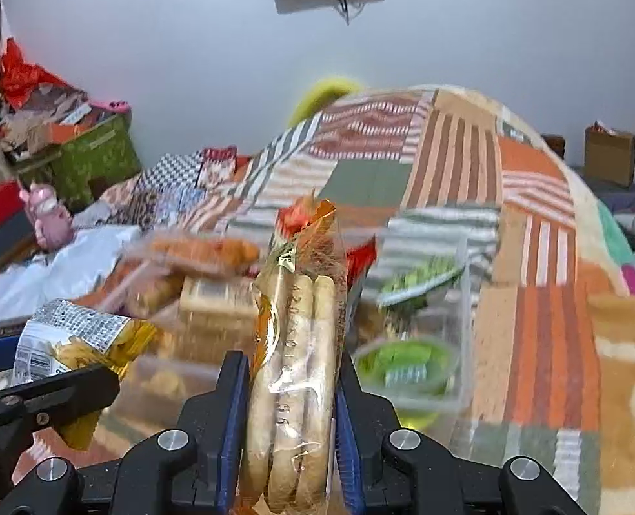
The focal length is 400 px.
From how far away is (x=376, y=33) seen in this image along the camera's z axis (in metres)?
1.351

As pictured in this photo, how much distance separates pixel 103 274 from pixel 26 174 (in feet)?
3.827

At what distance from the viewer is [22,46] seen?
60.41 inches

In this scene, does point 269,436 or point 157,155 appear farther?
point 157,155

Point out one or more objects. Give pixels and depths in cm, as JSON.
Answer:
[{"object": "patchwork bed", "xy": [540, 240], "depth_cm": 39.2}, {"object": "biscuit pack", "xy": [295, 376], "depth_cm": 10.0}]

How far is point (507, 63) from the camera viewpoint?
1.299 meters

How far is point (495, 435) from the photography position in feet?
0.692

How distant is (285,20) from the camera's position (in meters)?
1.377

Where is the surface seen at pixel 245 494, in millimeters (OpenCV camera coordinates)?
(-17, 59, 86)

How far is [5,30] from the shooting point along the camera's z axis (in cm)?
145.0

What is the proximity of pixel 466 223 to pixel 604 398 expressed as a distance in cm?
24.5

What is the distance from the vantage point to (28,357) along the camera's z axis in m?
0.136

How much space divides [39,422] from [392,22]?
62.50 inches

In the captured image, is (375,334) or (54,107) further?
(54,107)

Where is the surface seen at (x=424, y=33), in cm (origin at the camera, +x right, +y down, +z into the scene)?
(42.2, -85.1, 131.1)

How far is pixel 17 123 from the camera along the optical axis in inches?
57.43

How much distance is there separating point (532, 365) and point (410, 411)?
0.136 metres

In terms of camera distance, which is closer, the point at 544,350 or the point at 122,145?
the point at 544,350
